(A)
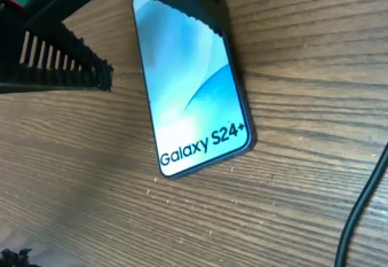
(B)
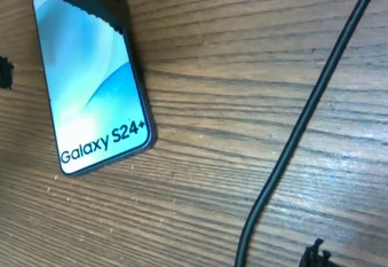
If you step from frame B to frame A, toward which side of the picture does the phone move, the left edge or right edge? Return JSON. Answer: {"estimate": "right edge"}
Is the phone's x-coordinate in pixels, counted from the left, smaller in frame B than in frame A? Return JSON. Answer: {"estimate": "yes"}
